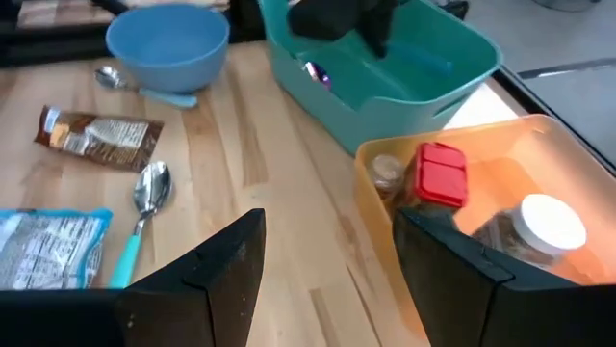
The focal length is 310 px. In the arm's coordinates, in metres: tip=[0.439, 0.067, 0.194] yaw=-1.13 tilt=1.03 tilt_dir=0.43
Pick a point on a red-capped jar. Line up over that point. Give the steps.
Red-capped jar: pixel (441, 175)
Going straight down, the gripper lands at: (314, 338)
Offset right in the image ~ 0.111 m
Offset up in the image ~ 0.117 m
Image right, in the arm's axes = (cos(yaw), sin(yaw)) = (cos(-1.13), sin(-1.13)) = (0.427, -0.904)
Image up, in the arm's axes = (-sin(yaw), cos(yaw)) = (0.904, 0.427)
Move = offset right * image right + offset up * image up = 0.111 * (0.427, -0.904) + 0.117 * (0.904, 0.427) = (0.153, -0.050) m
Goal = tip + move = (0.439, 0.067) + (0.153, -0.050) = (0.592, 0.017) m
Distance to move = sqrt(0.153**2 + (-0.050)**2) = 0.161 m
Lined up to begin with (within 0.02 m)? 0.161 >= 0.02, so no
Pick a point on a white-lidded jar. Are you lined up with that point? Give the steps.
White-lidded jar: pixel (549, 224)
Going straight down, the gripper lands at: (314, 338)
Offset right in the image ~ 0.170 m
Offset up in the image ~ 0.058 m
Image right, in the arm's axes = (cos(yaw), sin(yaw)) = (cos(-1.13), sin(-1.13)) = (0.427, -0.904)
Image up, in the arm's axes = (-sin(yaw), cos(yaw)) = (0.904, 0.427)
Move = offset right * image right + offset up * image up = 0.170 * (0.427, -0.904) + 0.058 * (0.904, 0.427) = (0.125, -0.129) m
Goal = tip + move = (0.439, 0.067) + (0.125, -0.129) = (0.564, -0.062) m
Distance to move = sqrt(0.125**2 + (-0.129)**2) = 0.180 m
Lined up (within 0.02 m)? 0.180 >= 0.02, so no
